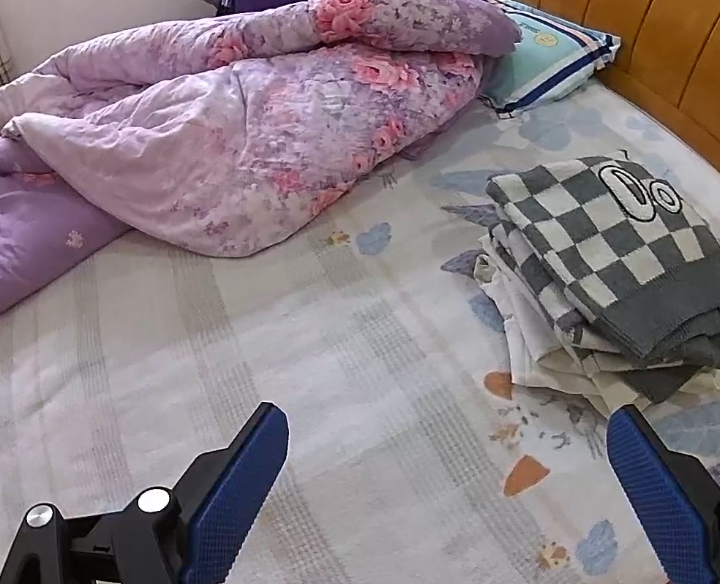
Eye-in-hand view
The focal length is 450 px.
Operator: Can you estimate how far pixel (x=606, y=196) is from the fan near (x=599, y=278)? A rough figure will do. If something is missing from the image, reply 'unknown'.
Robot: unknown
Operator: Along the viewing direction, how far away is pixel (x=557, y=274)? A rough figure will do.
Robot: approximately 484mm
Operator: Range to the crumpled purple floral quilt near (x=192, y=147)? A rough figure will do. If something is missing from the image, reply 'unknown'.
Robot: approximately 715mm
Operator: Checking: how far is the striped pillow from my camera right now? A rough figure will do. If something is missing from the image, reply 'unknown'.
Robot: approximately 908mm
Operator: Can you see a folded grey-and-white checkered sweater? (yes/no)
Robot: yes
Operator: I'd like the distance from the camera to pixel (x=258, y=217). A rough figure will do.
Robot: approximately 702mm
